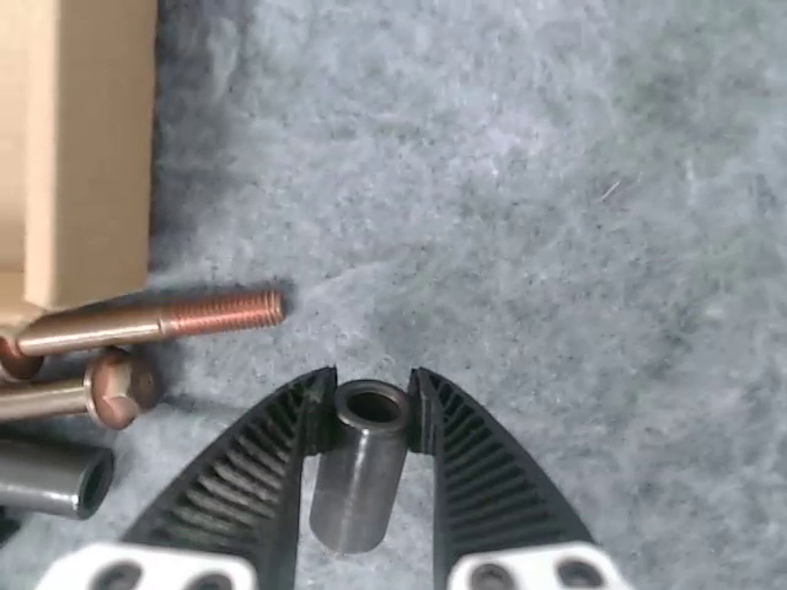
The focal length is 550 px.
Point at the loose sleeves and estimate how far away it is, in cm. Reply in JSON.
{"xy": [49, 477], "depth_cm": 13.6}
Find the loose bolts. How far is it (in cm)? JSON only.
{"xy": [154, 322], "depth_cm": 13.9}
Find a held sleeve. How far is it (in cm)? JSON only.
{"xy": [359, 473], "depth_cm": 11.6}
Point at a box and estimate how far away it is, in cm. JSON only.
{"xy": [86, 148], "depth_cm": 10.6}
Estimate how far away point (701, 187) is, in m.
0.140
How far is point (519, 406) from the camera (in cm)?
14.7
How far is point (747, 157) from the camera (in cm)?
13.9
